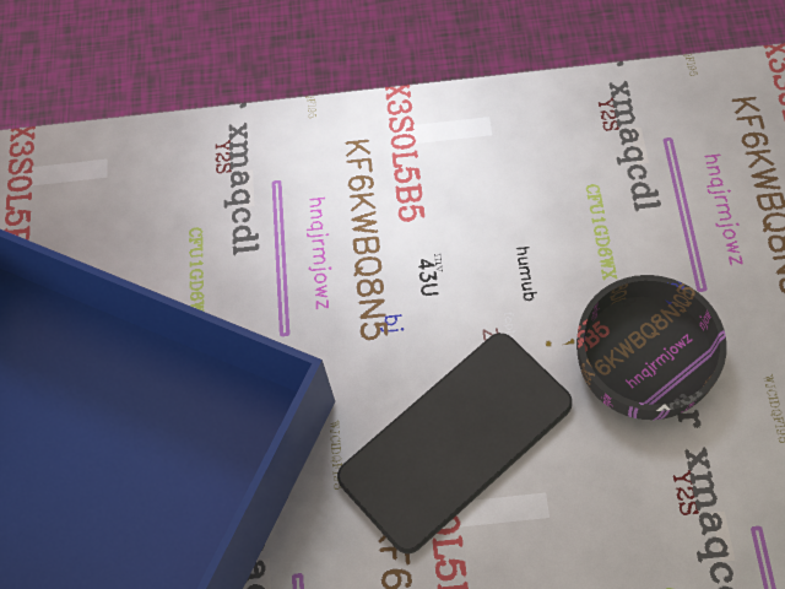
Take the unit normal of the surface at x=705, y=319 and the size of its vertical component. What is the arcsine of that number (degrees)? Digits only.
6

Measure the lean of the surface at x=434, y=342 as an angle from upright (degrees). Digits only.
90

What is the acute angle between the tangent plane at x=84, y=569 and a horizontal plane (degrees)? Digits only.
0

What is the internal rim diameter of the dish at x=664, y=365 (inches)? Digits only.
3.5

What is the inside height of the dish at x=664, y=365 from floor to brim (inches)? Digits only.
0.9

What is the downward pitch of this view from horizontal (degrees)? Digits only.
65

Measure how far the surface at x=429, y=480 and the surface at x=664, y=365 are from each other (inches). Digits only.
7.1

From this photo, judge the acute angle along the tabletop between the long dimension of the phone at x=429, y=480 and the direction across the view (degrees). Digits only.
42

